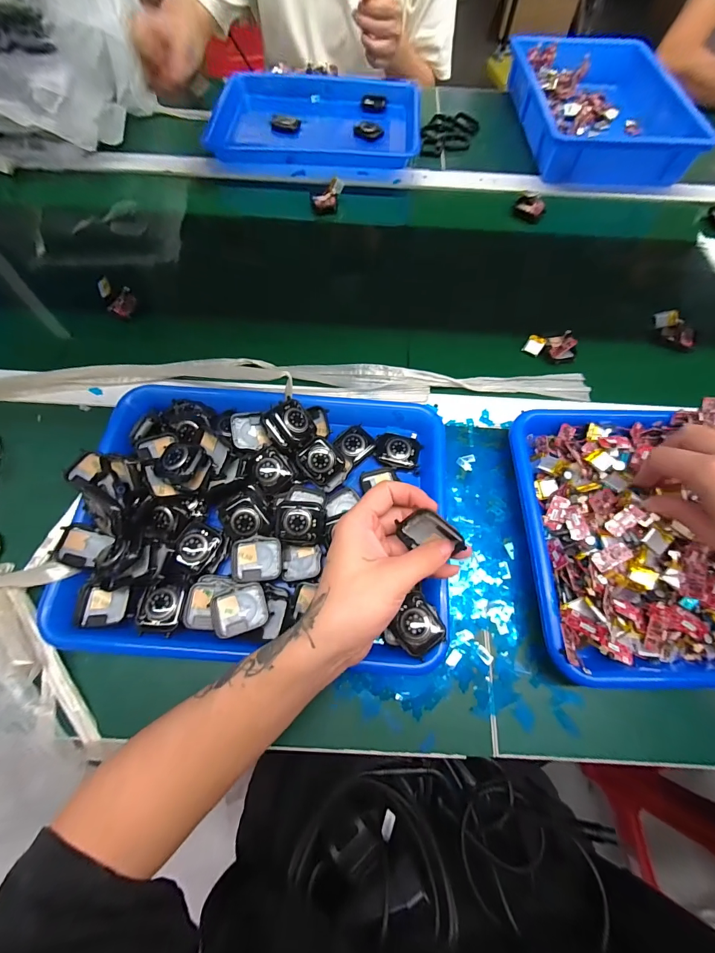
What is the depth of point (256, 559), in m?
0.31
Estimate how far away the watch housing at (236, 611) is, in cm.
29.8
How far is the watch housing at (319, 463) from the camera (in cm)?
35.1
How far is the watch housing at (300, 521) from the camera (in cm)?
32.6
